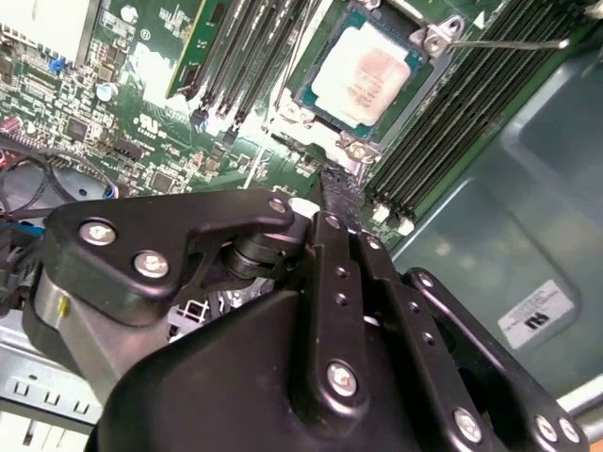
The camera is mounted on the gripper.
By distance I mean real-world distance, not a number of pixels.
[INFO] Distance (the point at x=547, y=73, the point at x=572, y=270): 120 millimeters.
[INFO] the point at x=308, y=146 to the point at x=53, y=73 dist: 152 millimeters.
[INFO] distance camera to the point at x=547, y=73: 205 millimeters.
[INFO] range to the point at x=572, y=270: 148 millimeters.
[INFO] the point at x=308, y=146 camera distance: 231 millimeters.
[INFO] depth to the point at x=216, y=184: 247 millimeters.
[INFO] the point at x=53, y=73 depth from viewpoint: 210 millimeters.
